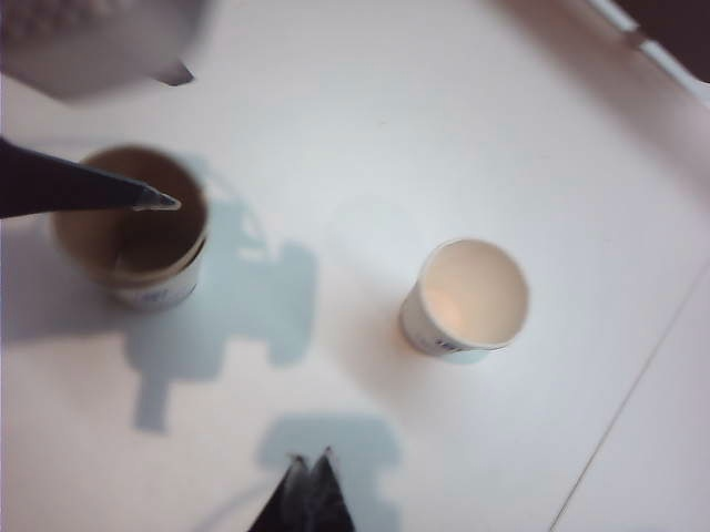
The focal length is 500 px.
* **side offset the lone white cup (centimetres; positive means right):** 8.4
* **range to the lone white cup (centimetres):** 38.4
